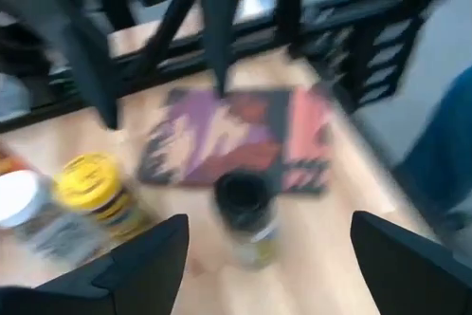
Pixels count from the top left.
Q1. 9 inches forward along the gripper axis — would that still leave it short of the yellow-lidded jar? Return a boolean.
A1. false

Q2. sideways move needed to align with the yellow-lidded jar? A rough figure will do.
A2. left: 5 inches

